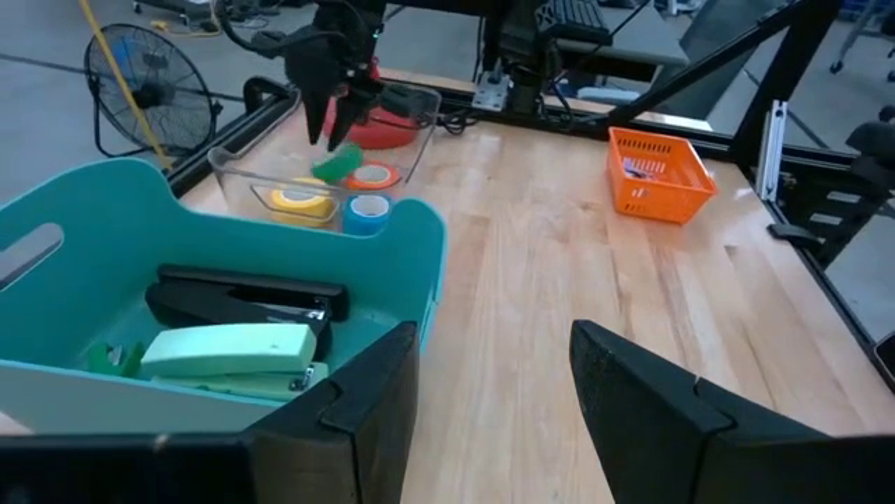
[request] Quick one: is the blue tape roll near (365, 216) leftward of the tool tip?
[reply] Yep
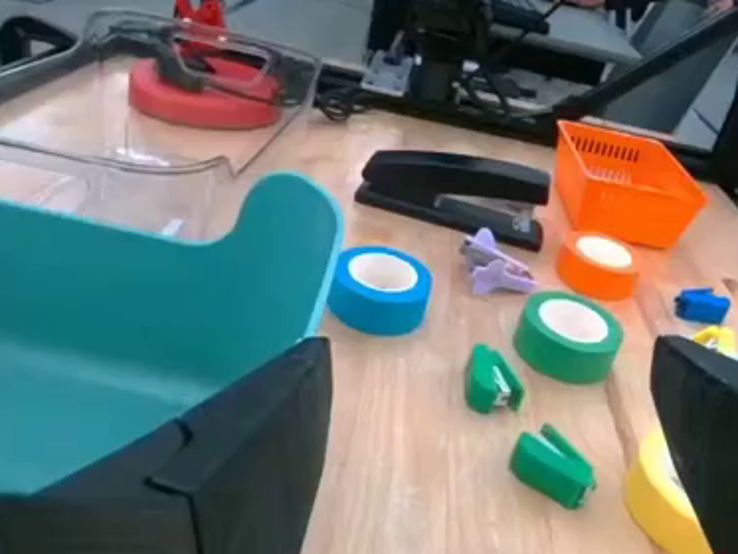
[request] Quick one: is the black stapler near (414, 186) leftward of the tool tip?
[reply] Yep
